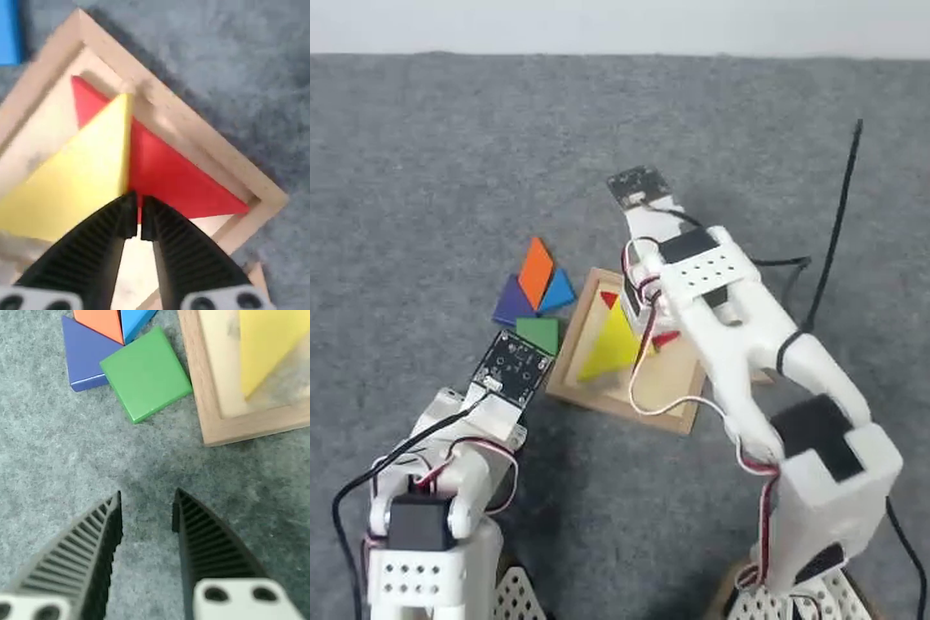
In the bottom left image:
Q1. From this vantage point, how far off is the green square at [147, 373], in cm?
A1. Its depth is about 14.3 cm.

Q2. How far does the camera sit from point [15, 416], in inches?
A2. Maybe 6.8 in.

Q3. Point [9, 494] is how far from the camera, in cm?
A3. Somewhere near 16.7 cm.

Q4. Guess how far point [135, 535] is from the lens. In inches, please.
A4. Roughly 5.7 in.

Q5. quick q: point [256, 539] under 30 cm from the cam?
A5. yes

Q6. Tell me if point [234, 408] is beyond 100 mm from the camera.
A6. yes

